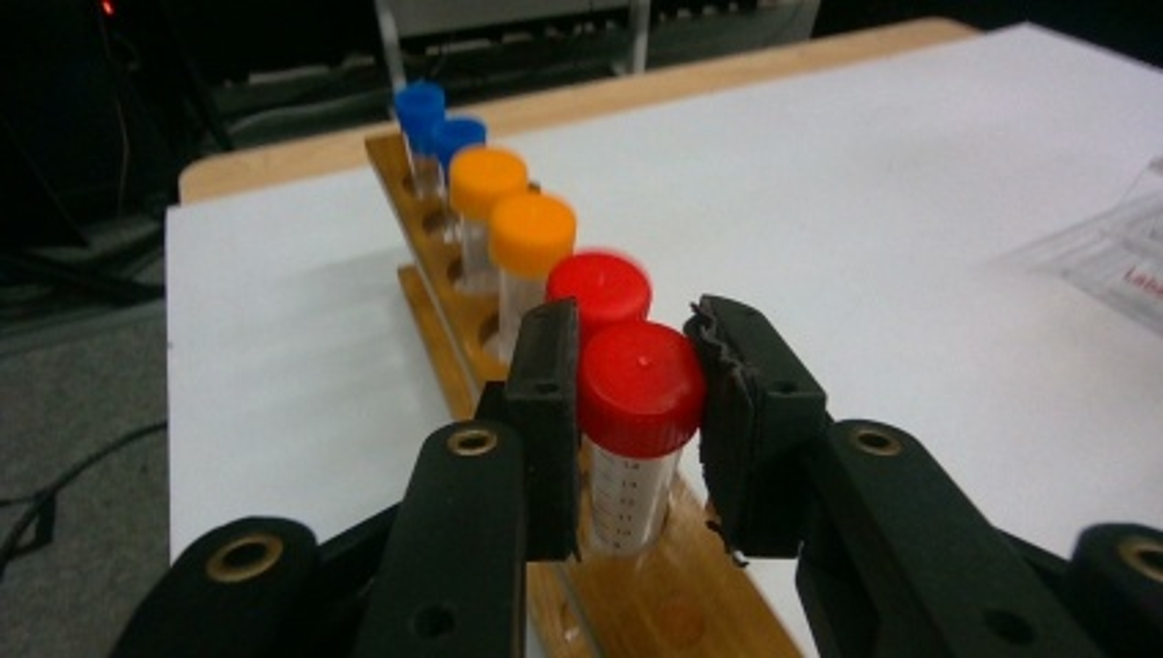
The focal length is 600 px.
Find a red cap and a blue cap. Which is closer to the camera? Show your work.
Red cap: pixel (640, 376), depth ≈ 8.8 cm
Blue cap: pixel (462, 130), depth ≈ 18.3 cm
Compare the depths: 8.8 < 18.3
Closer to the camera: red cap
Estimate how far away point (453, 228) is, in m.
0.206
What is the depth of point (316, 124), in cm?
170.9
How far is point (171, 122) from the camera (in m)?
1.361
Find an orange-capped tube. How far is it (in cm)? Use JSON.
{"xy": [530, 223], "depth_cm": 14.4}
